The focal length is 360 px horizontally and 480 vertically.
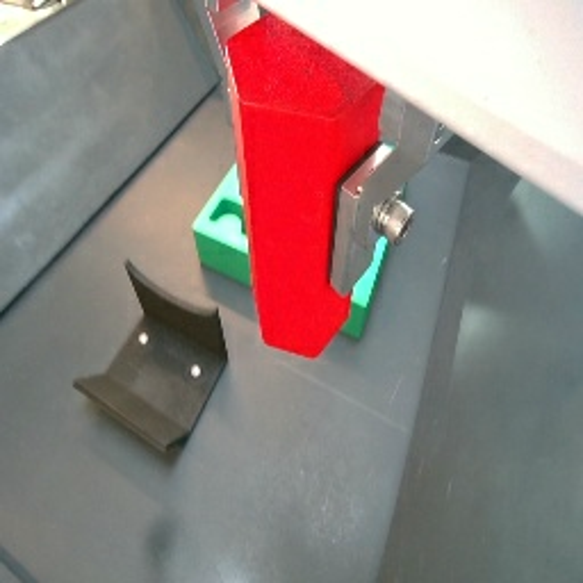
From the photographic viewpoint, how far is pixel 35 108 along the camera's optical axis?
1.679 feet

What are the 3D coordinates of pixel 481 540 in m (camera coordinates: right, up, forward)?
(0.142, -0.136, 0.255)

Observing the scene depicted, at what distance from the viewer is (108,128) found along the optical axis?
1.870 feet

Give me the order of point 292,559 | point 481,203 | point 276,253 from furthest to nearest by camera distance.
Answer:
point 481,203 > point 292,559 > point 276,253

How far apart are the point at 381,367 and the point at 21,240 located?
0.485m

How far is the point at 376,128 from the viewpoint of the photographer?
0.115 meters

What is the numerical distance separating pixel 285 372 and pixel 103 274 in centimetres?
27.5

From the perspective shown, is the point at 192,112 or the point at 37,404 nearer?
the point at 37,404

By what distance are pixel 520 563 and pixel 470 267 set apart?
26.5 cm

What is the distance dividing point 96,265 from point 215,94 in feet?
1.190

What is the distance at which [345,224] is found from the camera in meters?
0.115

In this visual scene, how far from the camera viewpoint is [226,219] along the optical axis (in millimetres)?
457

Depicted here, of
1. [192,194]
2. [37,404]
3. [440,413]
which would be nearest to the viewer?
[440,413]

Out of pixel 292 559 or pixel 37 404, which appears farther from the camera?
pixel 37 404

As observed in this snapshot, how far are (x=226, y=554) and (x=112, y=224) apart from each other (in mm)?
391

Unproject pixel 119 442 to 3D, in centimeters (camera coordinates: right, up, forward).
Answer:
(-17.3, -11.9, 36.9)

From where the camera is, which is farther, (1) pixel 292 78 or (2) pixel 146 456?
(2) pixel 146 456

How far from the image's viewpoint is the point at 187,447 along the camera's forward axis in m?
0.366

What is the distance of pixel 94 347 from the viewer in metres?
0.428

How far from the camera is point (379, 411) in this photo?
37.9 centimetres

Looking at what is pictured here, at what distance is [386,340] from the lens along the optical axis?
42.2cm

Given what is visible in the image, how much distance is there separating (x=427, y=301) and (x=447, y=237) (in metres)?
0.099

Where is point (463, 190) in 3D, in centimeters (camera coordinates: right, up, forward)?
(27.7, 11.8, 54.9)
